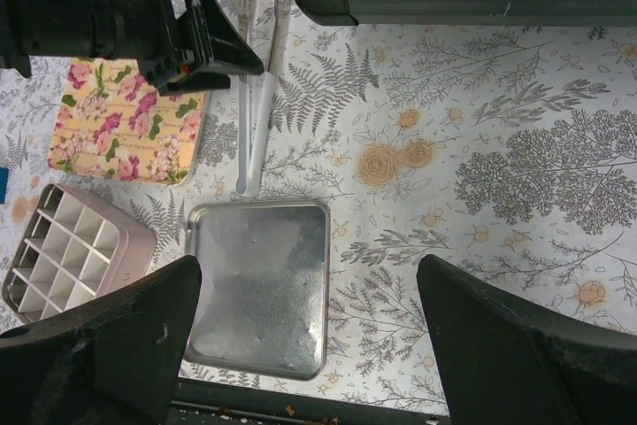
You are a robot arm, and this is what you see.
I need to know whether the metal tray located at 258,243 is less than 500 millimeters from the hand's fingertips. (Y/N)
Y.
